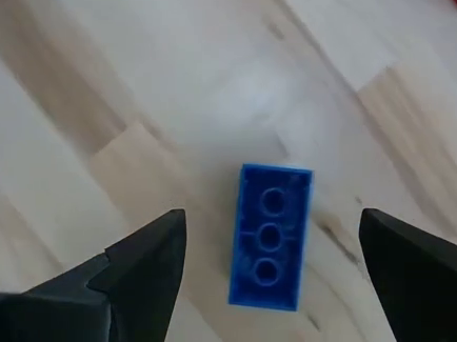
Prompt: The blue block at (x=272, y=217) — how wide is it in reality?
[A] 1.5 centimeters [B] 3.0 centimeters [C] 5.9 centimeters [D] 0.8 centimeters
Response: [B] 3.0 centimeters

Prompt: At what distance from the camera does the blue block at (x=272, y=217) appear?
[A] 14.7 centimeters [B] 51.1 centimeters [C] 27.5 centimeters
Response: [A] 14.7 centimeters

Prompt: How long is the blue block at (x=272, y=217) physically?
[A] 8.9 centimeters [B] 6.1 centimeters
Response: [B] 6.1 centimeters

